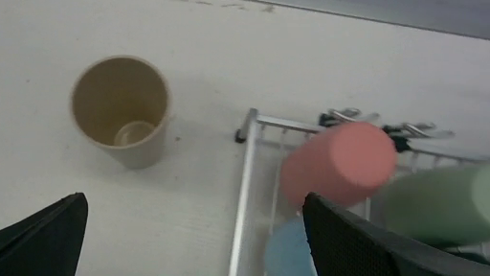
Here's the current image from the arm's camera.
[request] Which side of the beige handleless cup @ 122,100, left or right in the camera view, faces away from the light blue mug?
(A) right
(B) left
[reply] B
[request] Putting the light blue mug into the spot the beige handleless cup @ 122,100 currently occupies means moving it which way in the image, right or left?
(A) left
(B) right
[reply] A
